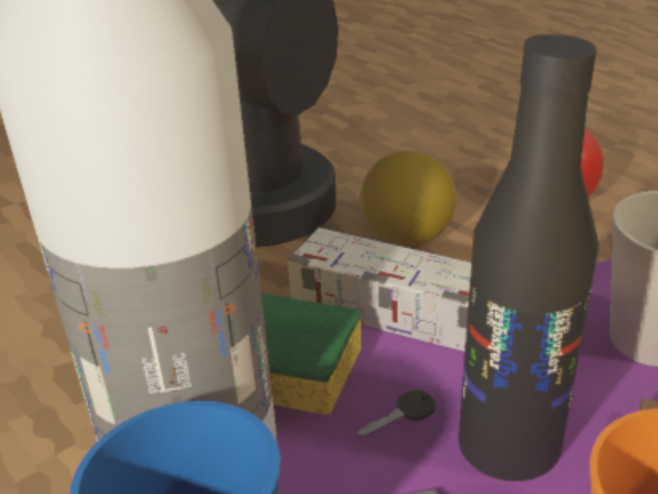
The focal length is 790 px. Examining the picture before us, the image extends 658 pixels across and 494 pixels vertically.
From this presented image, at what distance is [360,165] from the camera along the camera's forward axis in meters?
0.733

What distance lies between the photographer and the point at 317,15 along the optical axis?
574 millimetres

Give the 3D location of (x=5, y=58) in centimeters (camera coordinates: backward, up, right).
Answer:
(-29.4, 6.4, -10.8)

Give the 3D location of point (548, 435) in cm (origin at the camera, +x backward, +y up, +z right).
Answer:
(-40.1, -9.9, 11.5)

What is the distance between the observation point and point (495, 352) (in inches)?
14.77

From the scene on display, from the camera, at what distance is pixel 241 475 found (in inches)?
13.76

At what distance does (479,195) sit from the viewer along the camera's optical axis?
2.229ft

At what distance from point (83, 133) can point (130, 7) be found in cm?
4.7

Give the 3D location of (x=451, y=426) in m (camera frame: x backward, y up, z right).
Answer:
(-0.454, -0.104, 0.071)

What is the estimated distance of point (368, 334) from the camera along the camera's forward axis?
0.528 m

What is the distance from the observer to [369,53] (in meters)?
0.981

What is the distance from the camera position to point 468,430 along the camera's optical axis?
16.51 inches

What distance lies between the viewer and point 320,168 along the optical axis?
0.654 meters
